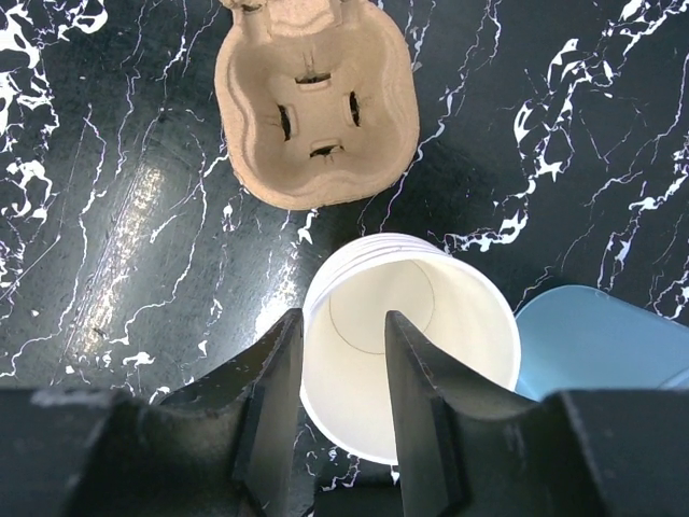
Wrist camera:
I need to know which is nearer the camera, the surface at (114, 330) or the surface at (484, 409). surface at (484, 409)
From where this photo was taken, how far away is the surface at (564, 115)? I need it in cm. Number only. 29.9
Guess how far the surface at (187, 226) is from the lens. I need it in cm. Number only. 30.1
